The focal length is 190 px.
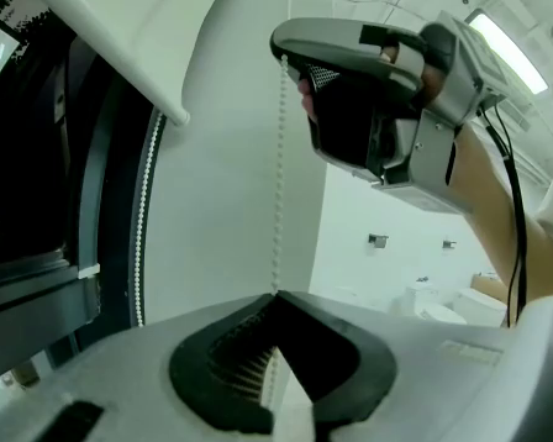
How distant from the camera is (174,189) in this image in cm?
22.0

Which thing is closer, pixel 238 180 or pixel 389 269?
pixel 238 180

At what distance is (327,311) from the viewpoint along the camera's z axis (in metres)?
0.08

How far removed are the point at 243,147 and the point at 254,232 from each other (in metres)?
0.11

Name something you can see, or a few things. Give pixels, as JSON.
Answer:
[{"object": "bead chain", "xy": [278, 199]}]

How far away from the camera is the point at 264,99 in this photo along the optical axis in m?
0.22

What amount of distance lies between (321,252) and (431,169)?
5.642 feet

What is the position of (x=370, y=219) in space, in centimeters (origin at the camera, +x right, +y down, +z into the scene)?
(94.8, -0.9, 177.1)

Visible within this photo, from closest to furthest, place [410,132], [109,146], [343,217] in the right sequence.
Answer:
[410,132], [109,146], [343,217]

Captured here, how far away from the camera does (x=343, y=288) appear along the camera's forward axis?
69.18 inches

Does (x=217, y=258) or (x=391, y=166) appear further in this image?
(x=217, y=258)

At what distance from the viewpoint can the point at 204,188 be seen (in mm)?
222

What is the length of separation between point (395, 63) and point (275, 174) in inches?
6.62

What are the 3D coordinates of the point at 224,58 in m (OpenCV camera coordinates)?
(-0.075, -0.239, 0.210)

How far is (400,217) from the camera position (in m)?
1.78

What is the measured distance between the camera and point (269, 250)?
0.23 metres

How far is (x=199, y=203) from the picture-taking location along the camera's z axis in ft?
0.73

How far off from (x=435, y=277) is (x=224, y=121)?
2624 mm
